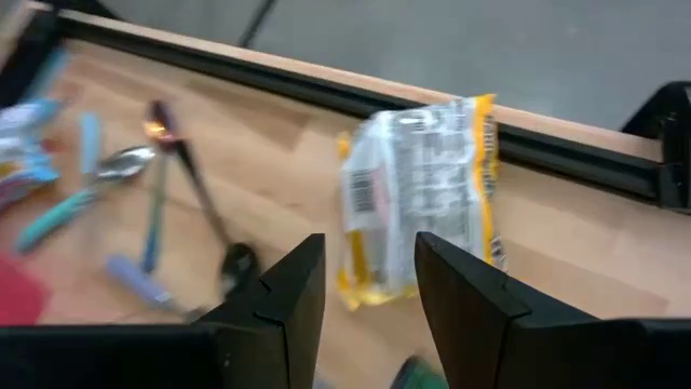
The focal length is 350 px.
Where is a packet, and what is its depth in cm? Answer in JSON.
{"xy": [418, 156], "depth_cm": 22.4}
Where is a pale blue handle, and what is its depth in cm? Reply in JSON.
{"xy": [63, 212], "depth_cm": 38.4}
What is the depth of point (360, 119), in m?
0.303
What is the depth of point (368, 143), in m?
0.240
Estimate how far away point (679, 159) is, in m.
0.197
